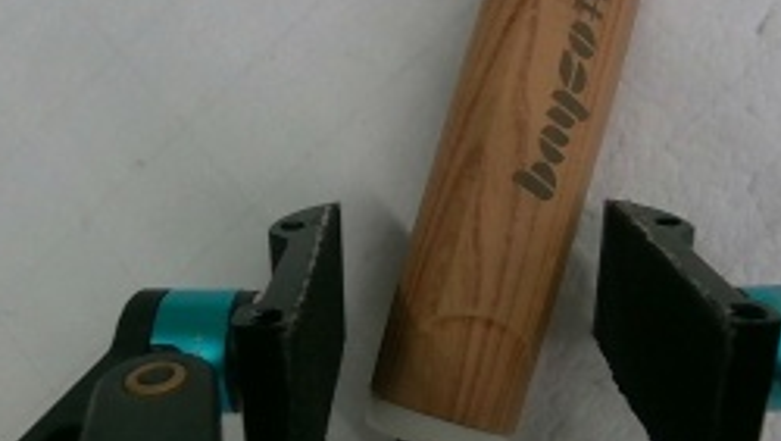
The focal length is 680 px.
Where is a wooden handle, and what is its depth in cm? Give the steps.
Pixel: (529, 111)
Endpoints: (450, 108), (593, 150)
Apparent span = √((593 - 450)² + (150 - 108)²) = 149 px
Real span ≈ 2.2 cm
Depth = focal length × real span / apparent span = 680 × 2.2 / 149 = 10.0 cm
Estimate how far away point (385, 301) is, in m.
0.117
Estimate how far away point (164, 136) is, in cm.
12.4
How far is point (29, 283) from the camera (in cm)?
12.5
